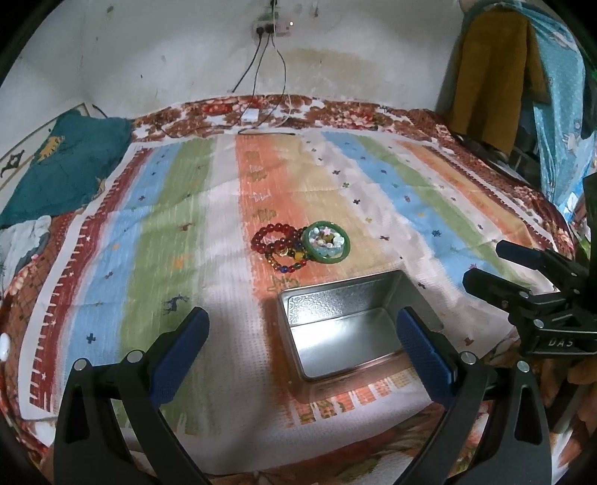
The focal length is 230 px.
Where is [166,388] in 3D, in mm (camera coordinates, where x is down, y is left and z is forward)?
(51, 49, 60)

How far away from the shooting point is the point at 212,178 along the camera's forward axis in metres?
0.473

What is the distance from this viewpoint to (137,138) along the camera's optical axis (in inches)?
25.34

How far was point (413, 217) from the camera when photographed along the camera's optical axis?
441 mm

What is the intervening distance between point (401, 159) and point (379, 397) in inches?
28.52

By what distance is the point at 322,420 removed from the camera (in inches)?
6.61

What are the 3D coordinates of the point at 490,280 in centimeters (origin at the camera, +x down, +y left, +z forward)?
(2.2, -11.8, 10.7)

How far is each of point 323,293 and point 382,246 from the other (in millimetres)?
183

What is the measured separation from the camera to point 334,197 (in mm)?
460

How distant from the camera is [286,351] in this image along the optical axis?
0.662 ft

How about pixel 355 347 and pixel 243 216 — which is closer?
pixel 355 347

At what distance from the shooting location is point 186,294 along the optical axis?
0.848ft

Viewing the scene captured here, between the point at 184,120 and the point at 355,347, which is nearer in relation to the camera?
the point at 355,347

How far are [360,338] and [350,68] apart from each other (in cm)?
123.5

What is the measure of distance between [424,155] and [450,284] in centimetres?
70.2

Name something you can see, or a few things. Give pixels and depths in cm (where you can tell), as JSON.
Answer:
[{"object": "striped cloth", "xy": [157, 224], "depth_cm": 35.0}, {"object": "green bangle", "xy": [325, 241]}, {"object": "teal pillow", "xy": [63, 168]}, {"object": "charger", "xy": [250, 116], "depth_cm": 82.3}, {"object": "multicoloured bead bracelet", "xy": [289, 264]}]

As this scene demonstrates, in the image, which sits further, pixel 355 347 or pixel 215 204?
pixel 215 204

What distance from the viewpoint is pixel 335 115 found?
2.990 ft
